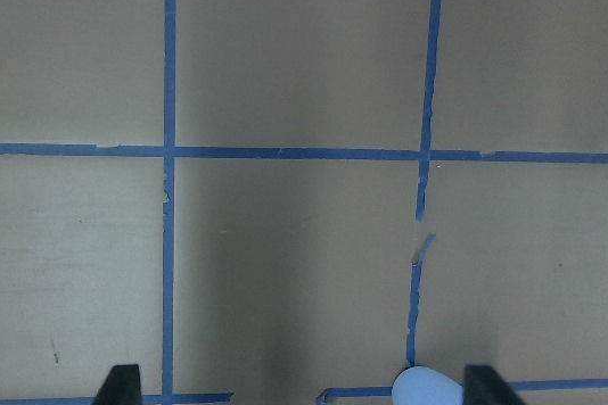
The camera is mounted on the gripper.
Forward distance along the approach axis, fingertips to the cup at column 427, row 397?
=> Roughly 29.1 cm.
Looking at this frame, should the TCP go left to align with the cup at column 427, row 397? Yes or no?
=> No.
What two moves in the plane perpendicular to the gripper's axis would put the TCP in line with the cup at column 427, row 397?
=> 13.8 cm right / 16.0 cm down.
